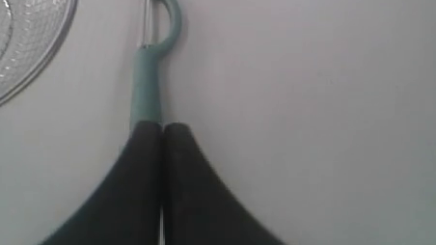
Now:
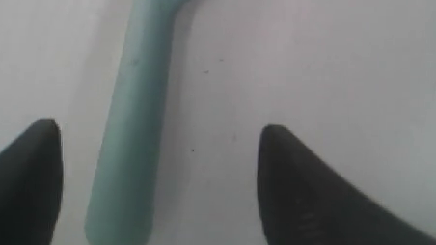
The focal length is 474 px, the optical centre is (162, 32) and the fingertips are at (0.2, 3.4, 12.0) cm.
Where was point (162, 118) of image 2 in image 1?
[161, 111]
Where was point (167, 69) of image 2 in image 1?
[158, 86]
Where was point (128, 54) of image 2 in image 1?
[136, 81]
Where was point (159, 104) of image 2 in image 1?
[157, 102]
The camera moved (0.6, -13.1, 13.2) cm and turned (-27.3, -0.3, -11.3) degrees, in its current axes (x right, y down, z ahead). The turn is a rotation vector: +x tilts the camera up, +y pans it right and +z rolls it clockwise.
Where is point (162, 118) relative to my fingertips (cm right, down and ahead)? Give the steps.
Match in image 1: (161, 111)
Lens distortion: small
Corrected for the turn = (161, 111) rotated by (27.3, 0.3, 11.3) degrees = (171, -121)
Shift in y = -121 - 118 = -239 px
Pixels from centre = -121 - 32 = -153 px
Depth = (focal length * move down - pixels from centre * move ahead) / shift = (474 * (-13.1) - (-153) * 13.2) / (-239) = (-6209.4 - (-2019.6)) / (-239) = -4189.8 / (-239) = 17.5 cm
Right of the camera = (x - centre x) * depth / focal length = (162 - 162) * 17.5 / 474 = 0.0 cm
Down from the camera = (y - centre y) * depth / focal length = (118 - 32) * 17.5 / 474 = 3.2 cm
Offset = (right, down, depth) - fingertips = (0.0, 3.2, 17.5) - (0.2, 3.4, 12.0) = (-0.2, -0.2, 5.5) cm
Between the fingers? no
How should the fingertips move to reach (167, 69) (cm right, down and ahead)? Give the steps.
Match in image 1: (158, 86)
Lens distortion: small
Corrected for the turn = (158, 86) rotated by (27.3, 0.3, 11.3) degrees = (173, -148)
Shift in y = -148 - 69 = -217 px
Pixels from centre = -148 - 32 = -180 px
Depth = (focal length * move down - pixels from centre * move ahead) / shift = (474 * (-13.1) - (-180) * 13.2) / (-217) = (-6209.4 - (-2376)) / (-217) = -3833.4 / (-217) = 17.7 cm
Right of the camera = (x - centre x) * depth / focal length = (167 - 162) * 17.7 / 474 = 0.2 cm
Down from the camera = (y - centre y) * depth / focal length = (69 - 32) * 17.7 / 474 = 1.4 cm
Offset = (right, down, depth) - fingertips = (0.2, 1.4, 17.7) - (0.2, 3.4, 12.0) = (0.0, -2.0, 5.7) cm
Between the fingers? no
